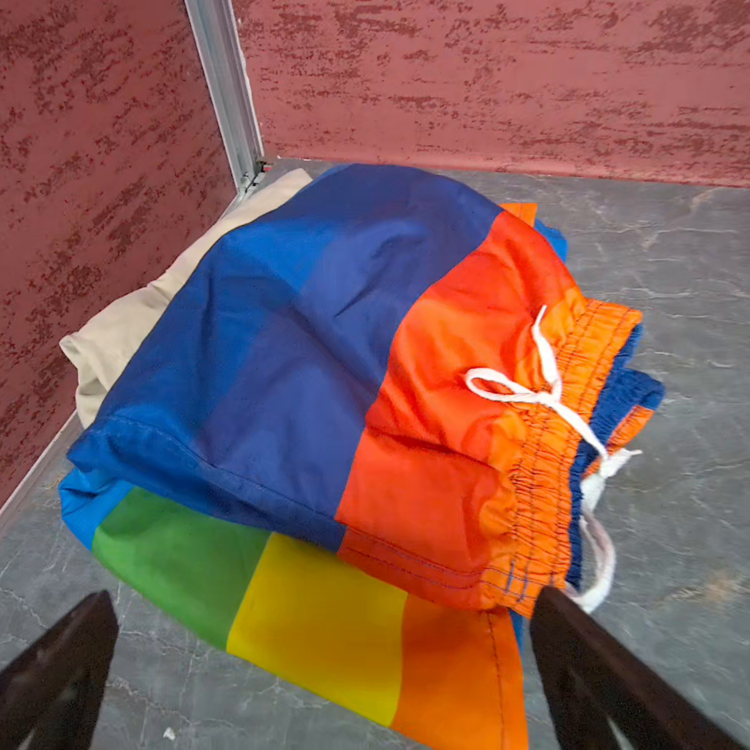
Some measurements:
Can you see if the pale drawstring is left of the fingertips? -> no
Which direction, left or right, aligns the end effector with the cloth located at column 290, row 410? -> left
The pale drawstring — how far ahead of the fingertips along the approach axis in centimeters? Number only. -> 6.0
Is the cloth located at column 290, row 410 beyond where the jaws end up after a 20 centimetres advance along their pointing direction? -> no
